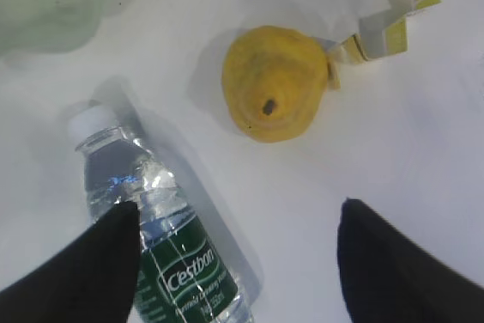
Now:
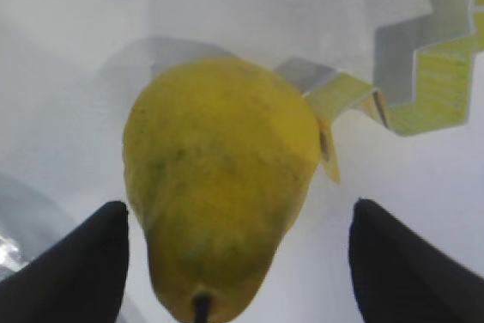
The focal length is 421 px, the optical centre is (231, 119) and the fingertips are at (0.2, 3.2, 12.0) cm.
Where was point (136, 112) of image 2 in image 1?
[228, 55]
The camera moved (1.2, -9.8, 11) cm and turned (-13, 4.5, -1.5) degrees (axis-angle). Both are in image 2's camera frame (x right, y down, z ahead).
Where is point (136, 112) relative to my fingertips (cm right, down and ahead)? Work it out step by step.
Match in image 1: (228, 55)
Lens distortion: small
Without the rotation = (228, 55) rotated by (13, -4.5, 1.5) degrees = (197, -49)
Parallax in y = -49 - 112 = -161 px
Pixels from centre = -49 - 119 = -168 px
Depth = (focal length * move down - pixels from centre * move ahead) / parallax = (421 * (-9.8) - (-168) * 11) / (-161) = (-4125.8 - (-1848)) / (-161) = -2277.8 / (-161) = 14.1 cm
Right of the camera = (x - centre x) * depth / focal length = (136 - 231) * 14.1 / 421 = -3.2 cm
Down from the camera = (y - centre y) * depth / focal length = (112 - 119) * 14.1 / 421 = -0.2 cm
Offset = (right, down, depth) - fingertips = (-3.2, -0.2, 14.1) - (0.2, 3.2, 12.0) = (-3.4, -3.4, 2.1) cm
Is that point where the fingertips would close? no
